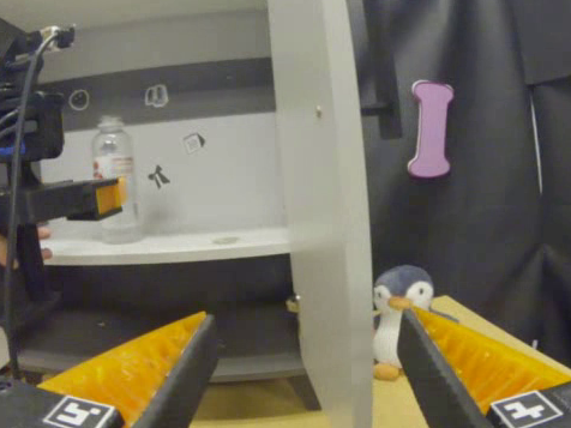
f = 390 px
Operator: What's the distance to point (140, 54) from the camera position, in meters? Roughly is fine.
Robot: 0.66
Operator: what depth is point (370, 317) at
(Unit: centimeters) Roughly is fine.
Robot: 24
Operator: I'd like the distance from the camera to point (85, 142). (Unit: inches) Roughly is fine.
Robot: 27
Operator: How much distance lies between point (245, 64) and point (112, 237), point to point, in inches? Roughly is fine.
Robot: 17
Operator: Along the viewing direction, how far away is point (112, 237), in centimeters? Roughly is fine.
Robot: 54
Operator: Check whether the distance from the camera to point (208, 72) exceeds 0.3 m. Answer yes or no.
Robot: yes
